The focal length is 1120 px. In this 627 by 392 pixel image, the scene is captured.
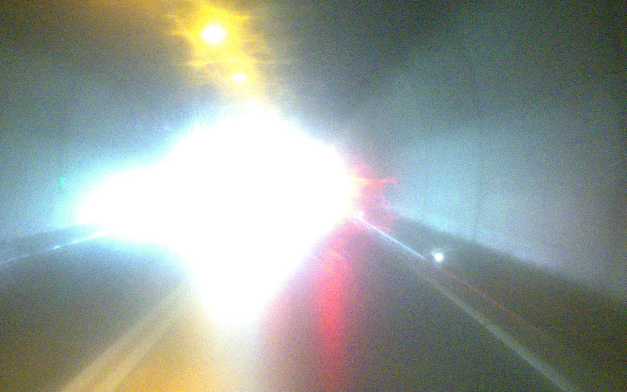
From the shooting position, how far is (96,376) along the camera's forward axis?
27.9 feet

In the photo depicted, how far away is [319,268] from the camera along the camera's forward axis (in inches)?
1015

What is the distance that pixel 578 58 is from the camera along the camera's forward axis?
48.6ft

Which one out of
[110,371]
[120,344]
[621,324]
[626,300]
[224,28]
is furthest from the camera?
[224,28]

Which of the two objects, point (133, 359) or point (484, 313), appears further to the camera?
point (484, 313)

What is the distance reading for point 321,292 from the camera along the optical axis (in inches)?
1013

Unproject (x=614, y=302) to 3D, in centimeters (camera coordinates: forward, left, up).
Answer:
(1213, -328, -119)

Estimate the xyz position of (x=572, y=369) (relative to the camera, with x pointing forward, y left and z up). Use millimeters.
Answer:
(8992, -2098, -1415)

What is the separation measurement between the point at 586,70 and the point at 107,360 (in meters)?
8.07

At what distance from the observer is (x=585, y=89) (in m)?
14.5

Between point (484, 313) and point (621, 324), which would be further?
point (484, 313)

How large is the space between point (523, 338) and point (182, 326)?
11.7 feet

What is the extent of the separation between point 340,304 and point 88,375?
17.5m

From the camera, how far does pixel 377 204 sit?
84.9ft

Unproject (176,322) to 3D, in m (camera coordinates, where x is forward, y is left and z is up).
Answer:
(12.05, 1.45, -1.39)

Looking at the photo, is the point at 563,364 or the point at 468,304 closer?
the point at 563,364

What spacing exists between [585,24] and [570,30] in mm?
921

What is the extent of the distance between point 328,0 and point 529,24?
5.16m

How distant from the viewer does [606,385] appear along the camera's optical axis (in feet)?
26.8

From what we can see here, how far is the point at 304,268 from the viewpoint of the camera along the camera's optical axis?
84.5 feet

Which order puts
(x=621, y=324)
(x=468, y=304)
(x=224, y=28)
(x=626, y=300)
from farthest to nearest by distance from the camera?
(x=224, y=28), (x=468, y=304), (x=626, y=300), (x=621, y=324)

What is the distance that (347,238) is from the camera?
2580 cm

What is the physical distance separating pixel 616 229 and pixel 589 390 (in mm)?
5440
